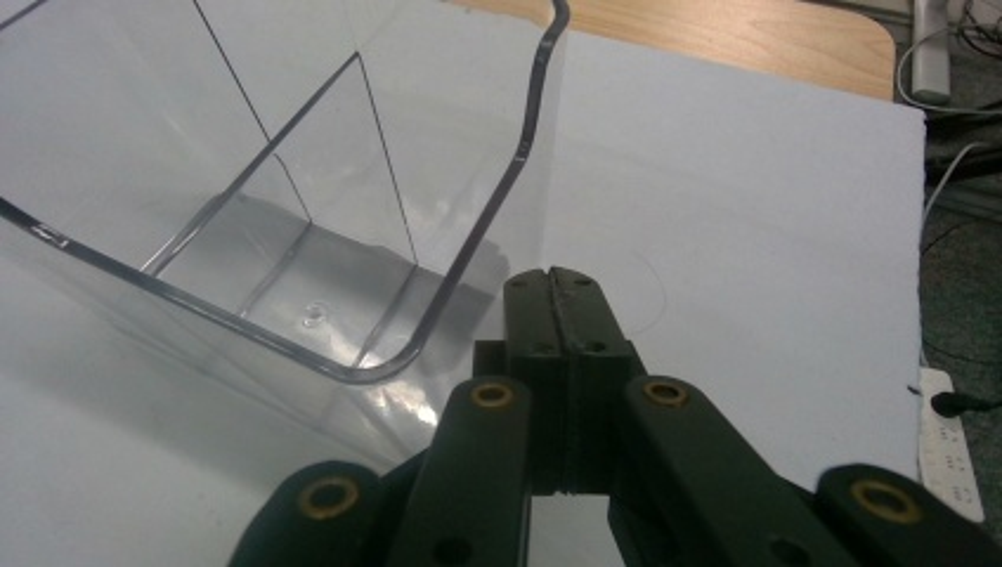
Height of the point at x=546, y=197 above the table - 0.0 cm.
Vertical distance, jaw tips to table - 4.7 cm.
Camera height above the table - 14.7 cm.
